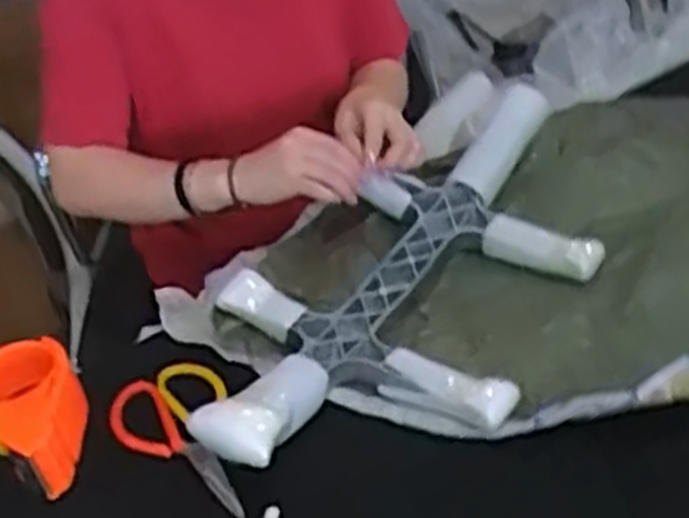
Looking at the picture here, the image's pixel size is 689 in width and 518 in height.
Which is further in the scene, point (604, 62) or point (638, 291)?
point (604, 62)

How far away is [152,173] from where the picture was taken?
40.33 inches

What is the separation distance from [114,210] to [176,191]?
0.077 m

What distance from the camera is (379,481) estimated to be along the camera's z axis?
782mm

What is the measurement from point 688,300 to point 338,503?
39.6 centimetres

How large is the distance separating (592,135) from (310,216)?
354mm

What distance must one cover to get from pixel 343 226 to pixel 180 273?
29.5cm

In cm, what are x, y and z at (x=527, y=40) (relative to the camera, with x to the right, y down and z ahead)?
(33.4, -39.8, 180.1)

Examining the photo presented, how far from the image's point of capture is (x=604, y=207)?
1.012 m

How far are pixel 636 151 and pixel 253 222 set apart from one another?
0.411 m

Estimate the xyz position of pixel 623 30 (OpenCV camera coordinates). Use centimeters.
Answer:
(38.3, -31.5, 135.1)

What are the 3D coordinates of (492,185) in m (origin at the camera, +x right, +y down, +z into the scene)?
(0.159, -0.079, 1.058)

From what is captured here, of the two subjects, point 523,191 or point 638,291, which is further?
point 523,191

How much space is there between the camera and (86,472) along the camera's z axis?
855 mm

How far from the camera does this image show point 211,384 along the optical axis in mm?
875

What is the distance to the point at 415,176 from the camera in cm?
105.9

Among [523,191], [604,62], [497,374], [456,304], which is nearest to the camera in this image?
[497,374]

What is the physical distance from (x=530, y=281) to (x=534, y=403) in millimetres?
180

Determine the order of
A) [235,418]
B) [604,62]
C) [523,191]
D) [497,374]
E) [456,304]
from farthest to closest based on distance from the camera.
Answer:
[604,62], [523,191], [456,304], [497,374], [235,418]

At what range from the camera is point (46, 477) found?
79.6cm

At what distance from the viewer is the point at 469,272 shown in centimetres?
97.6

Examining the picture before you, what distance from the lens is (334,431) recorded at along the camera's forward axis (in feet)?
2.665

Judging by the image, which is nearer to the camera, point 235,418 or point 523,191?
point 235,418
